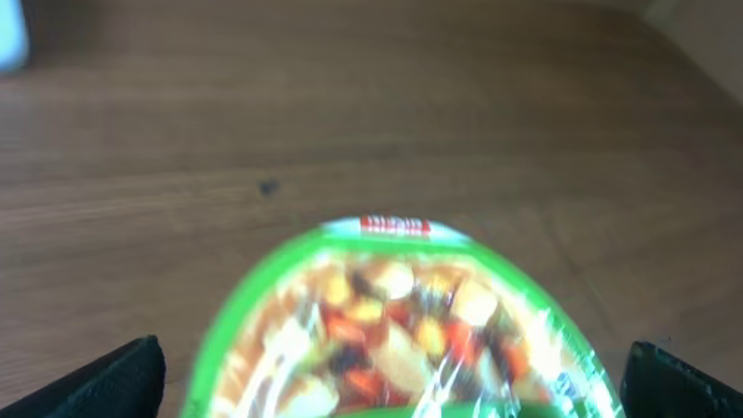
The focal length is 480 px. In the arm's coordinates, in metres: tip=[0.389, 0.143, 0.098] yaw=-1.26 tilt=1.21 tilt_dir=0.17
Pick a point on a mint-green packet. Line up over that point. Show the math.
Mint-green packet: pixel (392, 346)
Going straight down, the gripper lands at: (391, 363)
Gap right in the picture ≈ 0.000 m
Gap up in the picture ≈ 0.003 m
Picture right, in the arm's axes = (cos(yaw), sin(yaw)) = (cos(-1.26), sin(-1.26)) = (0.306, -0.952)
Picture up, in the arm's axes = (-sin(yaw), cos(yaw)) = (0.952, 0.306)
Move = gap right * picture right + gap up * picture up = 0.000 * (0.306, -0.952) + 0.003 * (0.952, 0.306) = (0.003, 0.001) m
New position = tip + move = (0.389, 0.143) + (0.003, 0.001) = (0.392, 0.144) m
Length of the move = sqrt(0.003^2 + 0.001^2) = 0.003 m
Lined up already (within 0.02 m)? 0.003 < 0.02, so yes
